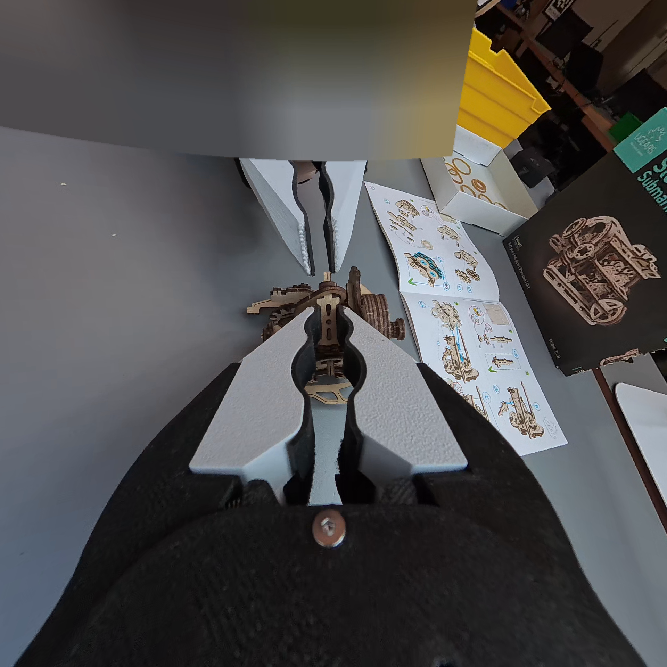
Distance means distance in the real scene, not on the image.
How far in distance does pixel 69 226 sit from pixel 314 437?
0.194 meters

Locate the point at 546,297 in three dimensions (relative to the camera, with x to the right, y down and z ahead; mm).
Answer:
(247, -41, 323)

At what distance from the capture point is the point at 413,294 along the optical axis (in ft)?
0.867

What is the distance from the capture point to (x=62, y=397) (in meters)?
0.133

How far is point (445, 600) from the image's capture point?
0.042 m

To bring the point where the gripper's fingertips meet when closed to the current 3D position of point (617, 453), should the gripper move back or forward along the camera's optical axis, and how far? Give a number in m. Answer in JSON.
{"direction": "forward", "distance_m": 0.128}

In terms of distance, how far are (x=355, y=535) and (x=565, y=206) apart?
0.414m

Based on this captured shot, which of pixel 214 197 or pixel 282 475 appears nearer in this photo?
pixel 282 475

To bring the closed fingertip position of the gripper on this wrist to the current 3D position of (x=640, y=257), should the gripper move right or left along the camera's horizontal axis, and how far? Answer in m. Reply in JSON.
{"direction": "right", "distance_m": 0.278}

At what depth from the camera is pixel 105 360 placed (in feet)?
0.481

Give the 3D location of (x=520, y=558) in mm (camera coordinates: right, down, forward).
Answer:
(31, 38, 47)

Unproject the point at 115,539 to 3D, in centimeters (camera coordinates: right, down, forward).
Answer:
(-4.1, 3.8, 5.2)

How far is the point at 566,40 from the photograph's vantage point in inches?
127.03

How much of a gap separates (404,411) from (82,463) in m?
0.146

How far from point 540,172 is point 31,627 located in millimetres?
770

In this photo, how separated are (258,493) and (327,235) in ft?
0.389

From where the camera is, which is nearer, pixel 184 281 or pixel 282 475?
pixel 282 475

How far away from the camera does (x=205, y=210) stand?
0.707 ft

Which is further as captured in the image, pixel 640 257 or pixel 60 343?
pixel 640 257

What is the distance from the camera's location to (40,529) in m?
0.112

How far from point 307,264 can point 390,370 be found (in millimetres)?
77

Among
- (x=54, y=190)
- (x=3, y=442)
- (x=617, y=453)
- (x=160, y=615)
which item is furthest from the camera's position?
(x=617, y=453)

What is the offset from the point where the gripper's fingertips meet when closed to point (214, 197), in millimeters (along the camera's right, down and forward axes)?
(-94, -96, 71)

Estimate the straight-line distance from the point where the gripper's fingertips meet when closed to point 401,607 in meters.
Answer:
0.124

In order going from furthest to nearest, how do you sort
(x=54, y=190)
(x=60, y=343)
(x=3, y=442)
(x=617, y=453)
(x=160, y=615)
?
(x=617, y=453) → (x=54, y=190) → (x=60, y=343) → (x=3, y=442) → (x=160, y=615)

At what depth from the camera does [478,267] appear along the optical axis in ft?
1.047

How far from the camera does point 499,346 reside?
10.98 inches
